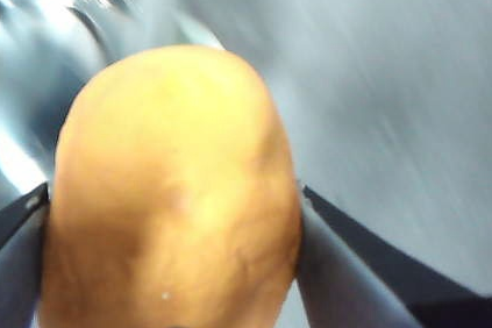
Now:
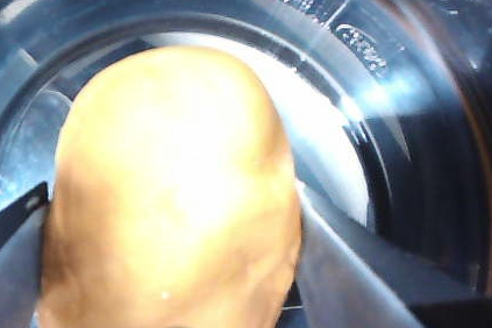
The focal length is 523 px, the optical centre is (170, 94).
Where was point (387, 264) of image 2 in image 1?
on the gripper
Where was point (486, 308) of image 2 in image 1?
on the gripper
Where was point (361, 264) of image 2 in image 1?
on the gripper
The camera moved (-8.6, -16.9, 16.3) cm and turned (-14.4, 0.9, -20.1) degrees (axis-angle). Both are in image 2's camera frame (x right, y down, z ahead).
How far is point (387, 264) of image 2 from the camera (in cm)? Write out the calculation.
Match in image 1: it moves with the camera, so can't triangulate
Depth ~ 9.1 cm
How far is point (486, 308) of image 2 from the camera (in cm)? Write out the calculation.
Match in image 1: it moves with the camera, so can't triangulate
Depth ~ 6.1 cm
